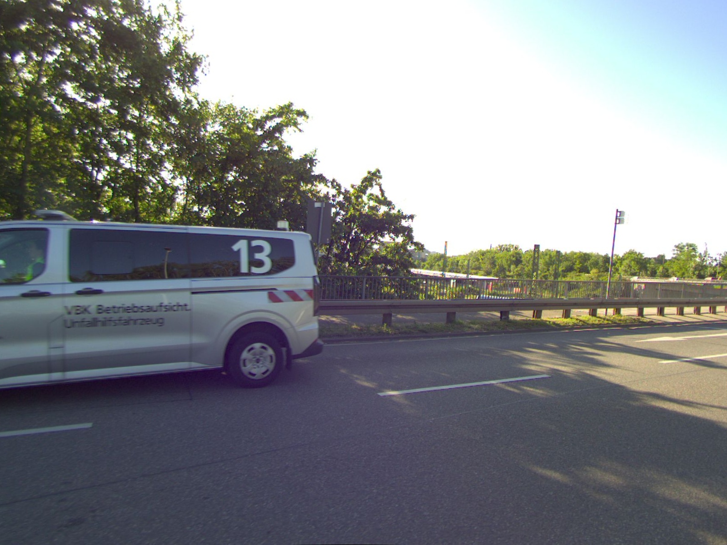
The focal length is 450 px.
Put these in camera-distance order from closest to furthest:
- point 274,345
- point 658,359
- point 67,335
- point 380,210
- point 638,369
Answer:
point 67,335 < point 274,345 < point 638,369 < point 658,359 < point 380,210

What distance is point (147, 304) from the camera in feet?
16.1

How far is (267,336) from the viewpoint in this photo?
5.60 m

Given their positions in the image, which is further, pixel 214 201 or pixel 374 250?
pixel 374 250

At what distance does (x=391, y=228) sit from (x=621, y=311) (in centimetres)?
827

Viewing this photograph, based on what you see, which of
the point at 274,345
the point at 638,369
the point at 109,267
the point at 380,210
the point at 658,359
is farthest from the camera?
the point at 380,210

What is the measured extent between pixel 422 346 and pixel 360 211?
8.91m

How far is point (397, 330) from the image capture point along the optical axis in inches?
403

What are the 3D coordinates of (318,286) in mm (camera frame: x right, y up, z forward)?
(-609, -180, 5959)

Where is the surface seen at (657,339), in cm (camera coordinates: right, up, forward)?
(694, -152, 1078)

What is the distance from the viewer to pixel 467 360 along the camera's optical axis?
7478 mm

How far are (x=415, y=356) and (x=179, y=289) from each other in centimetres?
418

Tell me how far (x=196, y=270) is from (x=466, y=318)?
830cm

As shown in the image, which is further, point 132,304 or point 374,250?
point 374,250

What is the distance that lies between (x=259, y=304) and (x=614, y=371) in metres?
5.52

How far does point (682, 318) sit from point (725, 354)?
8.20 metres

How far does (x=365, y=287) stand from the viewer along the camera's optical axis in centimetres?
628

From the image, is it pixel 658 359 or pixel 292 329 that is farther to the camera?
pixel 658 359

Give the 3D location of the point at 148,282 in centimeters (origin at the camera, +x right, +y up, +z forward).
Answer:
(-241, -11, 495)

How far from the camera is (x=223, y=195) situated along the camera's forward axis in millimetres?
12753

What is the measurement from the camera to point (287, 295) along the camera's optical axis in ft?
18.7

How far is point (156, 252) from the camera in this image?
199 inches

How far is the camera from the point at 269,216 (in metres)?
12.1
